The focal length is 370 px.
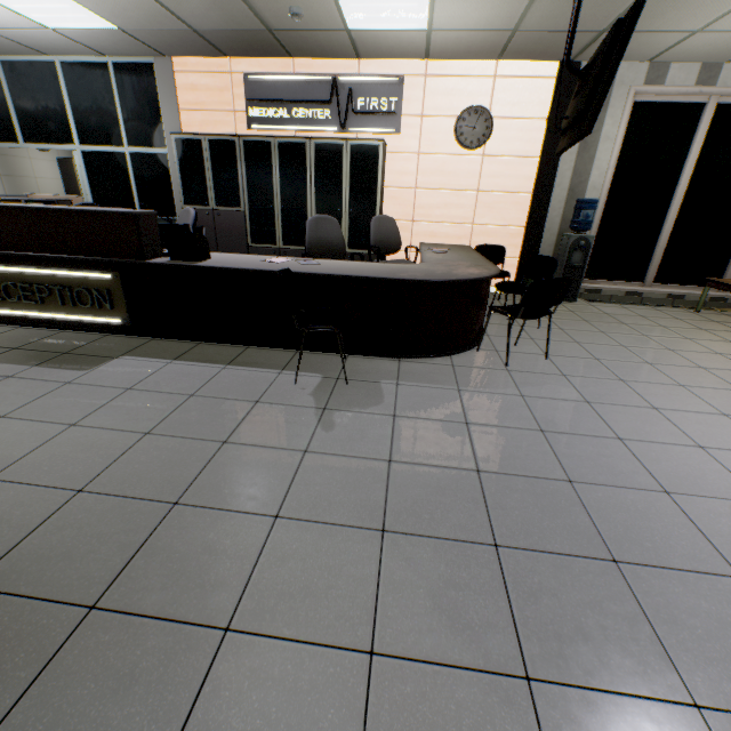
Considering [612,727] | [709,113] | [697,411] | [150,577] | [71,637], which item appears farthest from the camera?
[709,113]

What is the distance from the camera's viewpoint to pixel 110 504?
1.74 metres

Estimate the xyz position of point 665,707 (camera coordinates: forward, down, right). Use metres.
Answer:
(1.11, 1.04, 0.91)

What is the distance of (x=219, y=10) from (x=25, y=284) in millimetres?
3714

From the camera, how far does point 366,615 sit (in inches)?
52.0

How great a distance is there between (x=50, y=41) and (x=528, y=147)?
23.6 feet

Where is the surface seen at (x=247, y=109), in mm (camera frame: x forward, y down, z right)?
(5805, -4072, -1877)

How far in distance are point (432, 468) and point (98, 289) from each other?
142 inches

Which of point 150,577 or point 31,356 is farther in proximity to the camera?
point 31,356

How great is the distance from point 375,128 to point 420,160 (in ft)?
2.81

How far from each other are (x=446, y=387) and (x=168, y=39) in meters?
6.09

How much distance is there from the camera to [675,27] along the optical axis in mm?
4078

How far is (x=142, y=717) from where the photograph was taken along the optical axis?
104 centimetres

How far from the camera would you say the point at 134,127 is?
6184 millimetres

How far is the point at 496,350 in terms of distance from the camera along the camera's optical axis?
3.86m

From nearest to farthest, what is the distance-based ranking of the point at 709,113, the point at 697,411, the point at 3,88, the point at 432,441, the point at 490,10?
the point at 432,441 < the point at 697,411 < the point at 490,10 < the point at 709,113 < the point at 3,88

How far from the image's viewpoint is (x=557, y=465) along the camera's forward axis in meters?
2.15

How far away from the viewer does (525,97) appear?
5363 mm

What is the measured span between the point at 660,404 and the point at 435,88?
17.3ft

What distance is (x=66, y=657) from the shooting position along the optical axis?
1.16 m

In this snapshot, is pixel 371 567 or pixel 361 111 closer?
pixel 371 567

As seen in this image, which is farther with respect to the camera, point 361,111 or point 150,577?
point 361,111

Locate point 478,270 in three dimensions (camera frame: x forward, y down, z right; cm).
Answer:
(376, -98, 116)
